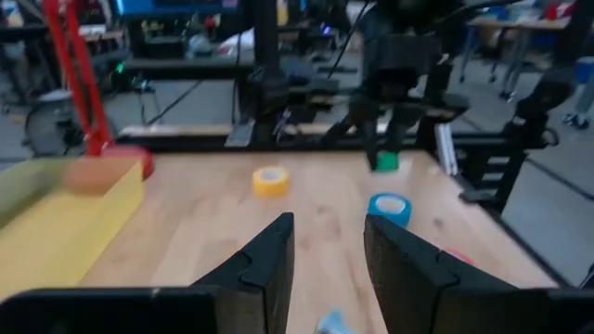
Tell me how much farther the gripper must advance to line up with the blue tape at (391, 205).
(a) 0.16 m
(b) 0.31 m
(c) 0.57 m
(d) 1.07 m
b
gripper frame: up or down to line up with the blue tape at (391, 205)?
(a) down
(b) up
a
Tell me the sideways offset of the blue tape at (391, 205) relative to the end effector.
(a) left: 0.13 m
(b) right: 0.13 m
b
